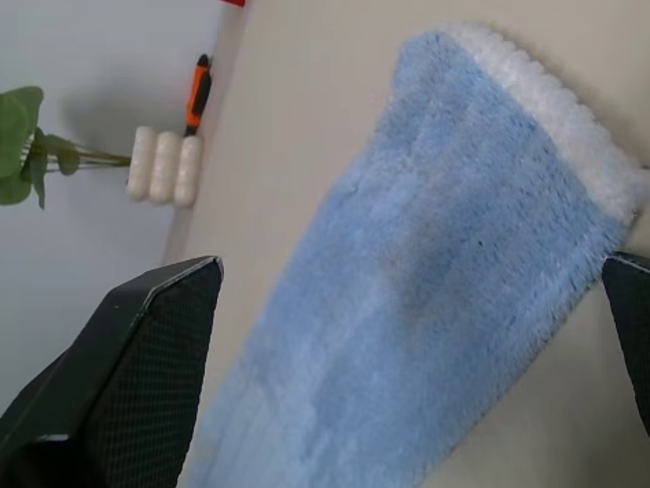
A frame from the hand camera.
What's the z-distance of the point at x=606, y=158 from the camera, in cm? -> 9.6 cm.
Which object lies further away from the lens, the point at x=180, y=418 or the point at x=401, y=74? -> The point at x=401, y=74.
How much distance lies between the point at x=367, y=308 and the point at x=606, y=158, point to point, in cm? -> That's roughly 8.8 cm.
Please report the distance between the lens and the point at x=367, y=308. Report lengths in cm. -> I'd estimate 16.7 cm.
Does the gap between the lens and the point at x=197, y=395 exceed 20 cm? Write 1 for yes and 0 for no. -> 0
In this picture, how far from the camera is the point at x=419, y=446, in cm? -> Looks like 14.1 cm.
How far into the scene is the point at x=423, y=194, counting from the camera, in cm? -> Depth: 14.3 cm.
